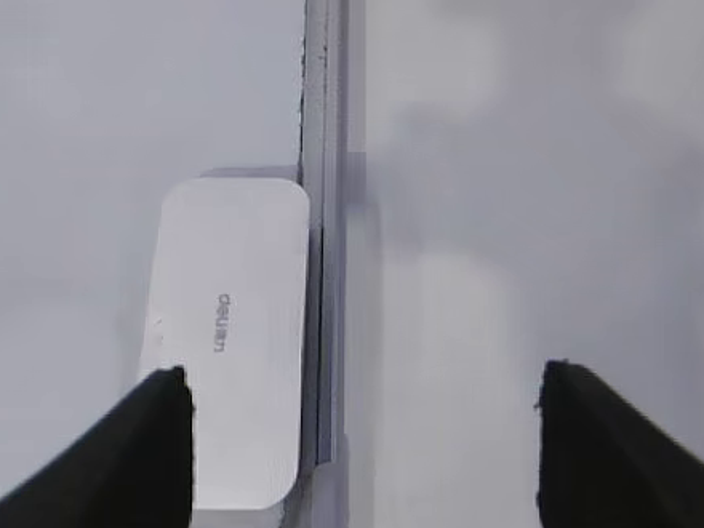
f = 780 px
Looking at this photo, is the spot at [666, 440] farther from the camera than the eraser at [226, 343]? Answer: no
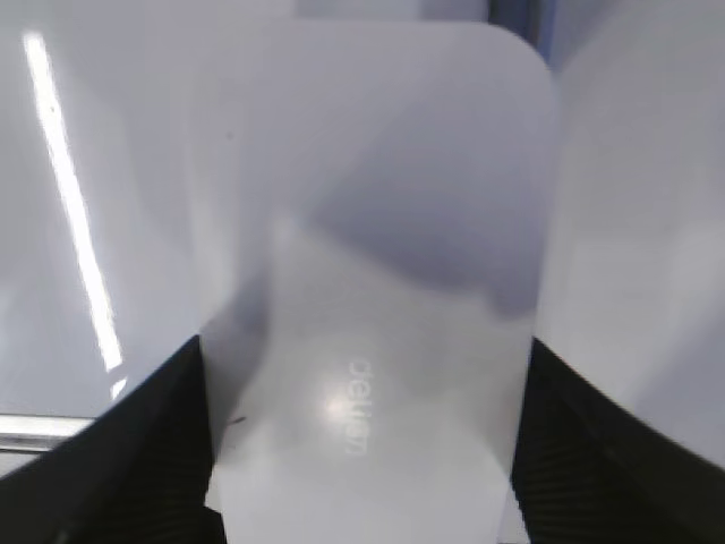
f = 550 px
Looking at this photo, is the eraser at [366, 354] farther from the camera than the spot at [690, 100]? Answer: no
